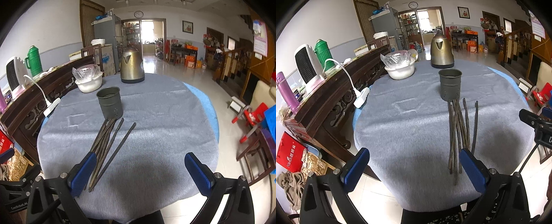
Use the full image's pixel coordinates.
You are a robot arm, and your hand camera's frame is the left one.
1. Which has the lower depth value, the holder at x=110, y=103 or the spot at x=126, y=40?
holder at x=110, y=103
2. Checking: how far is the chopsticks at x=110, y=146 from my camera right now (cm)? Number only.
28.9
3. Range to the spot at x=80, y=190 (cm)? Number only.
6.4
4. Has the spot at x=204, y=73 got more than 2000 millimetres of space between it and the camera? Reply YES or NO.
YES
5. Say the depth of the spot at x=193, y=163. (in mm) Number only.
87
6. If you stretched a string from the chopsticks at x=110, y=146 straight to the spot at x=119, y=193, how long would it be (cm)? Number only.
13.6
